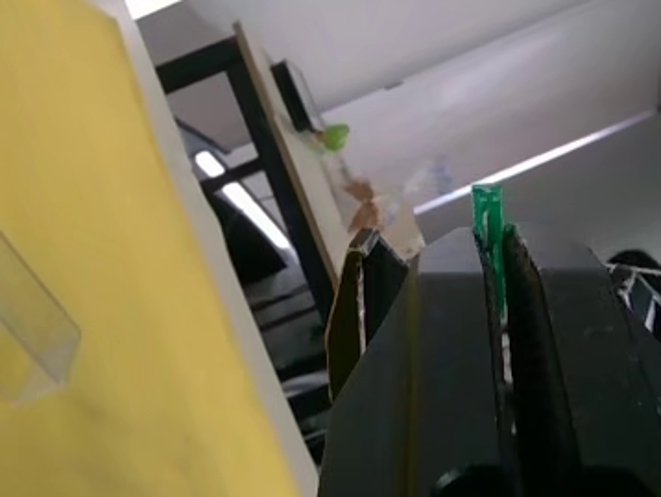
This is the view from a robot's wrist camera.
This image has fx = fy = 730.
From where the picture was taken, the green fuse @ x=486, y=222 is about 3.5 inches away.
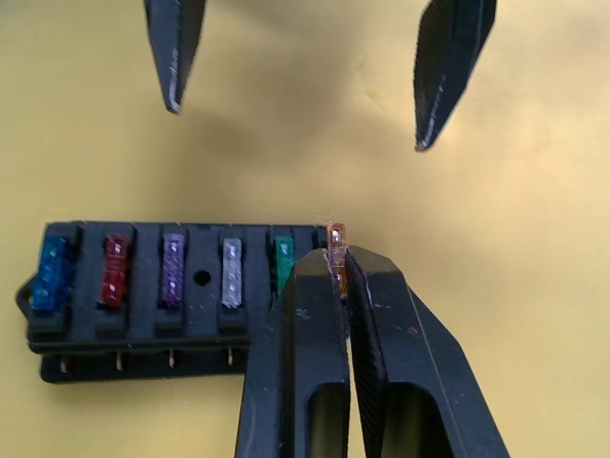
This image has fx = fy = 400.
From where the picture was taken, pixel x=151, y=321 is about 4.5 inches away.
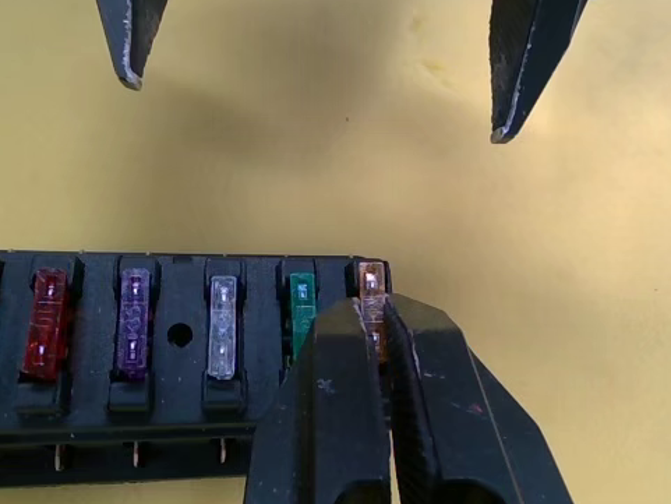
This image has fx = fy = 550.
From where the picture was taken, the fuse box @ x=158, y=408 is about 4.1 inches away.
